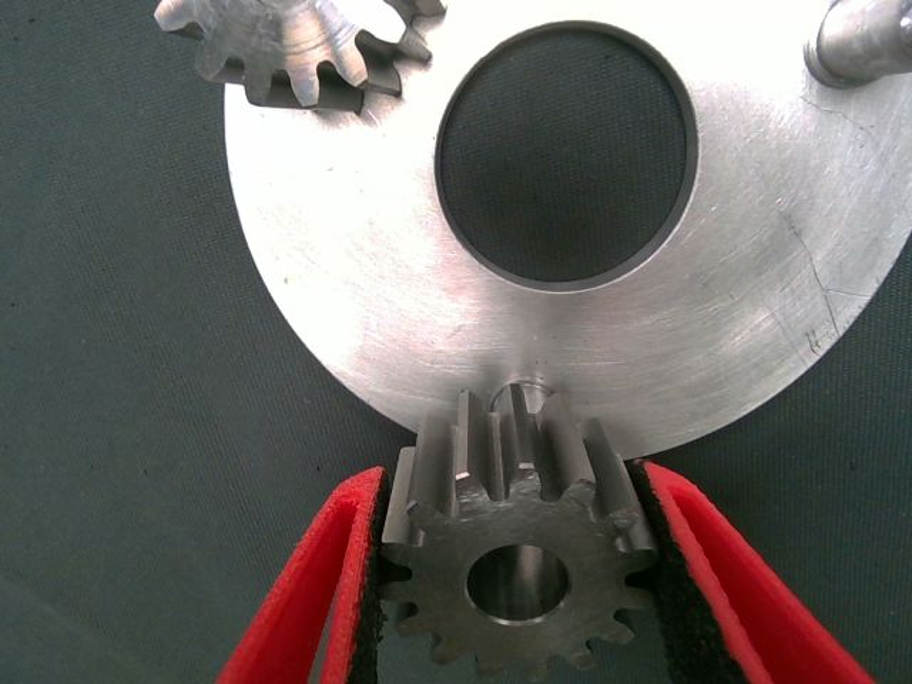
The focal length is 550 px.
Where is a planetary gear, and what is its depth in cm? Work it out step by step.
Pixel: (517, 535)
Endpoints: (386, 520), (653, 541)
Apparent size = √((653 - 386)² + (541 - 520)²) = 268 px
Physical size ≈ 3.9 cm
Distance = focal length × physical size / apparent size = 550 × 3.9 / 268 = 8.0 cm
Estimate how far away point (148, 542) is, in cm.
16.2
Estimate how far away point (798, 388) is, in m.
0.125
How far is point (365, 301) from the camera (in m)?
0.122
